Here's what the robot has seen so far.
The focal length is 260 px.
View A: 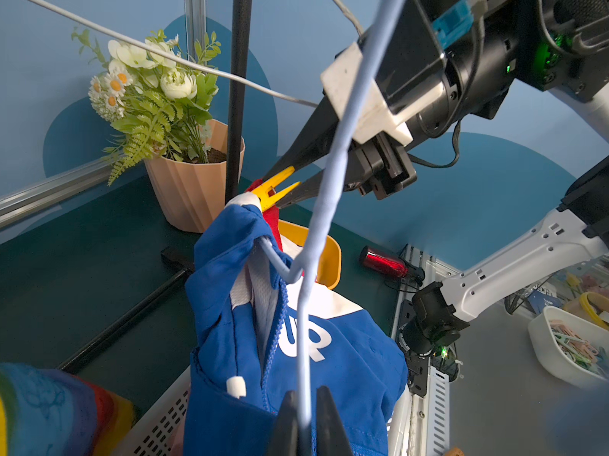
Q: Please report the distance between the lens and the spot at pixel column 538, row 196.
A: 0.597 m
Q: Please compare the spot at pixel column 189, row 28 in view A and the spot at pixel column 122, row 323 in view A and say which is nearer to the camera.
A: the spot at pixel column 122, row 323 in view A
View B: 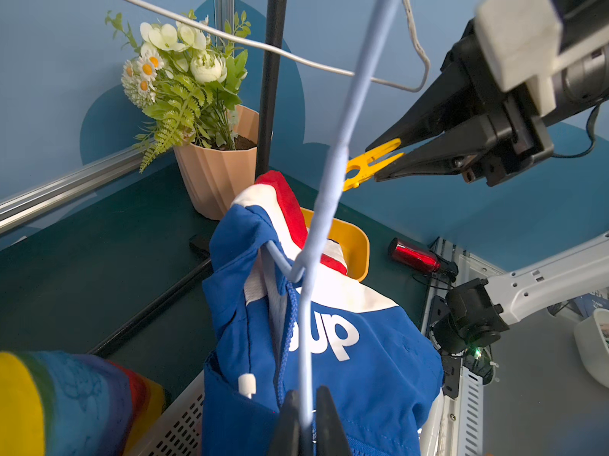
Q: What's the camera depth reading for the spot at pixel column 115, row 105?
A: 0.526 m
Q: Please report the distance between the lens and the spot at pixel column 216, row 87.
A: 0.380 m
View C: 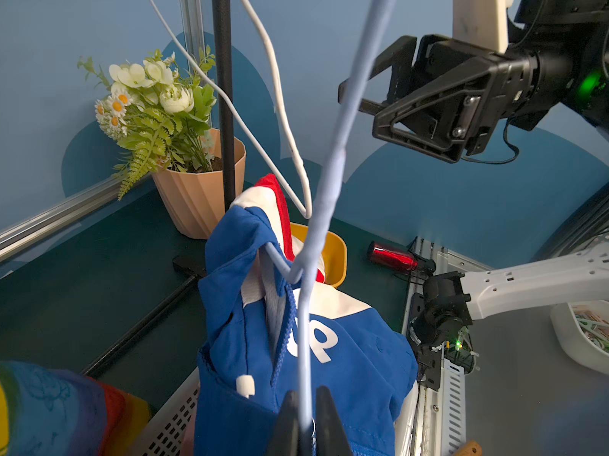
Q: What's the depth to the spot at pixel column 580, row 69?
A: 0.220 m
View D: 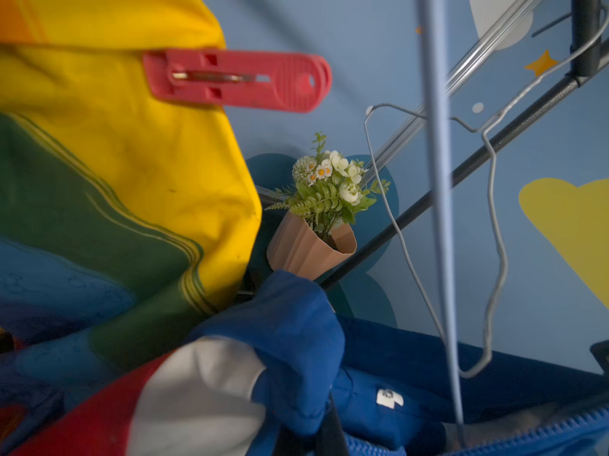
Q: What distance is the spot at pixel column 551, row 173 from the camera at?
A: 0.550 m
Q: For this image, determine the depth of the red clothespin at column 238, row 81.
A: 0.073 m
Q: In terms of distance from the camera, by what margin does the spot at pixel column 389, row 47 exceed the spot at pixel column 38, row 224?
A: 0.487 m
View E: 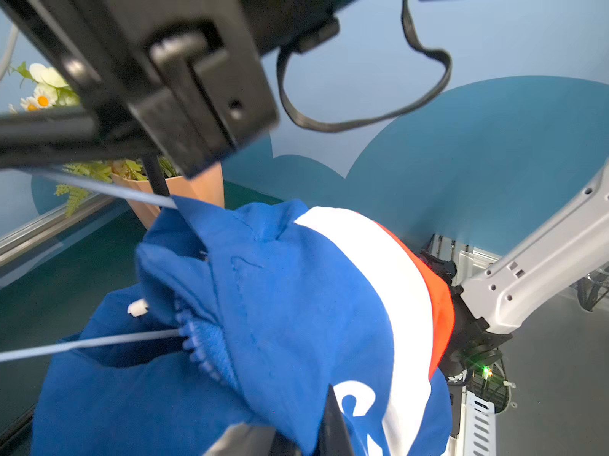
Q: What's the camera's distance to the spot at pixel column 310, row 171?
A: 0.656 m
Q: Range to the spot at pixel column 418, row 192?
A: 0.581 m
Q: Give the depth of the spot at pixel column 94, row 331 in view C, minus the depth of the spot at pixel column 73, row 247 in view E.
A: -0.109 m
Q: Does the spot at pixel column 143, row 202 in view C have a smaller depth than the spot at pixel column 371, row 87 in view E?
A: no
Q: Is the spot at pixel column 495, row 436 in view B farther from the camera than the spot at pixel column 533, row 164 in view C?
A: no
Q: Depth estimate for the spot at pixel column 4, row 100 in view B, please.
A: 0.395 m
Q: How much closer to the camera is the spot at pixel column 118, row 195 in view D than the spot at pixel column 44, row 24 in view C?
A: 0.336 m
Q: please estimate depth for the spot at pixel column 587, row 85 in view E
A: 0.396 m
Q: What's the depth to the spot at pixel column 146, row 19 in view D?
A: 0.070 m
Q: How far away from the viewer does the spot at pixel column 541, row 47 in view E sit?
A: 0.392 m
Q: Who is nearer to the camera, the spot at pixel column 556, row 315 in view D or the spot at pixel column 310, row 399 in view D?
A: the spot at pixel column 310, row 399 in view D
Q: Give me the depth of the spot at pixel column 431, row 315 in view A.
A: 0.438 m
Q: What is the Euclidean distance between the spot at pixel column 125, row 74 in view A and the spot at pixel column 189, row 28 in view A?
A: 0.383 m
